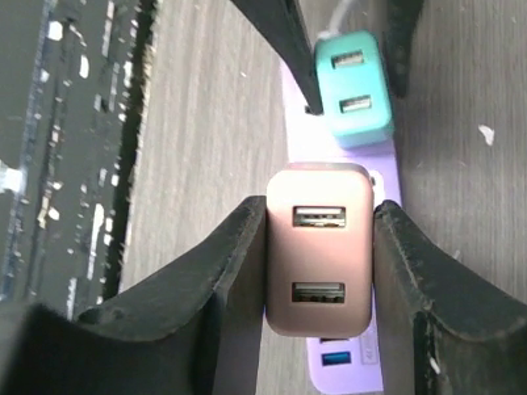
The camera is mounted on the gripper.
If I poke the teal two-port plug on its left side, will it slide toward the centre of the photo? no
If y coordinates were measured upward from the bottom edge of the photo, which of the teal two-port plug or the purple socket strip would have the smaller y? the purple socket strip
